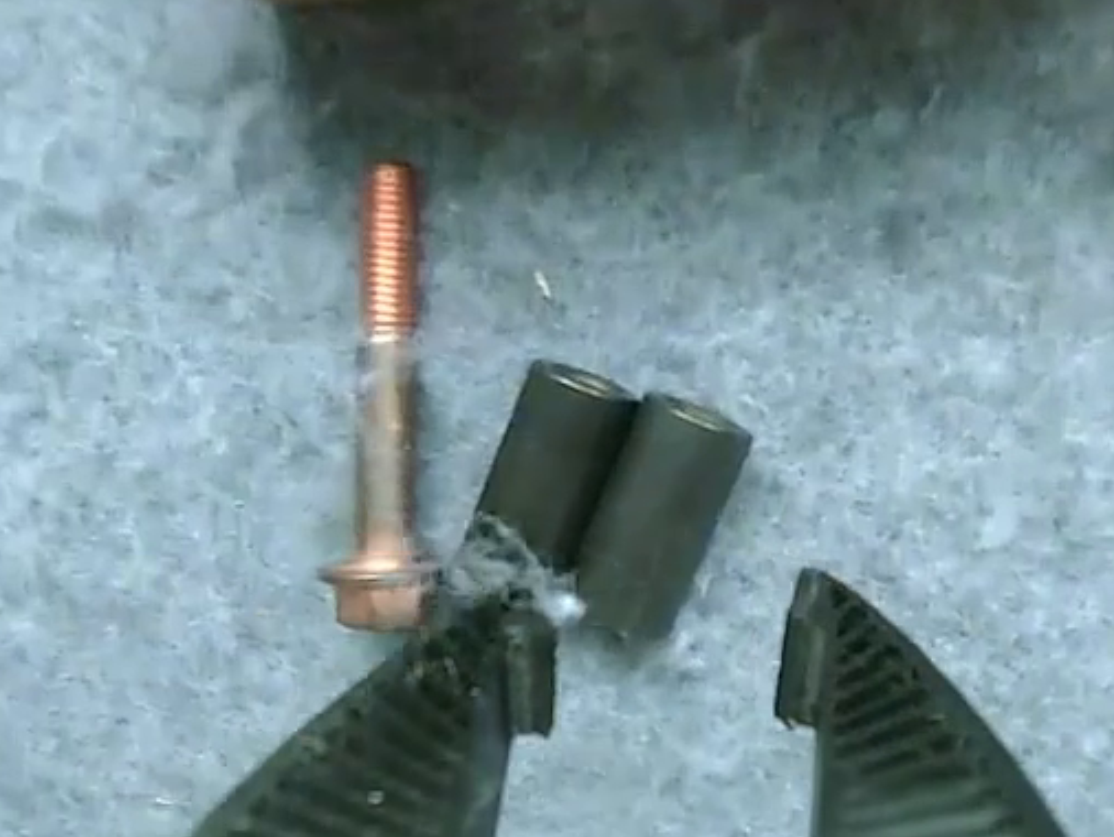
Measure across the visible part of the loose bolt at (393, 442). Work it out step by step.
Physical size ≈ 6.8 cm
Edges: (373, 631), (418, 208)
Size in pixels = √((418 - 373)² + (631 - 208)²) = 425 px
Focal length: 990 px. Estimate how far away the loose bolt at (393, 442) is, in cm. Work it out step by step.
Depth = focal length × physical size / size in pixels = 990 × 6.8 / 425 = 15.8 cm
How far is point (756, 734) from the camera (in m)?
0.16
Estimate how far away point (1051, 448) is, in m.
0.14
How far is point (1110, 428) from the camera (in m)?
0.14
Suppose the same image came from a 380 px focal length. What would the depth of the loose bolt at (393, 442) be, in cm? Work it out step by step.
Depth = focal length × physical size / size in pixels = 380 × 6.8 / 425 = 6.1 cm
